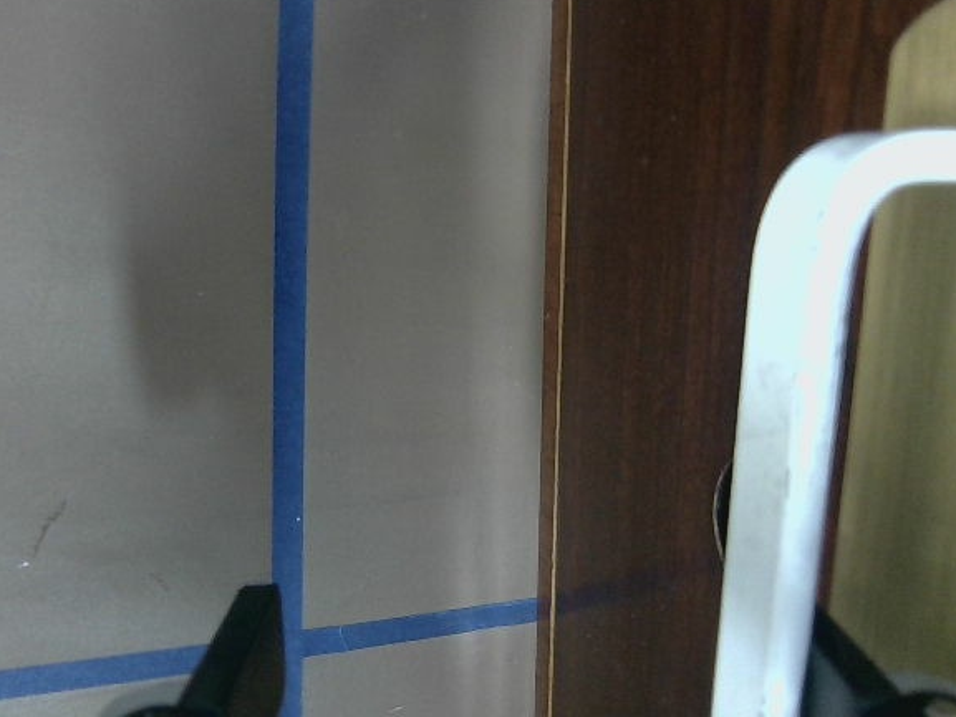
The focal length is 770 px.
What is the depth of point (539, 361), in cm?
27.2
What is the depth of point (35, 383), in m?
0.220
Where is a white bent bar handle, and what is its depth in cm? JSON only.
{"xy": [827, 196], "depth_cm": 11.0}
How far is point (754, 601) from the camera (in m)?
0.125
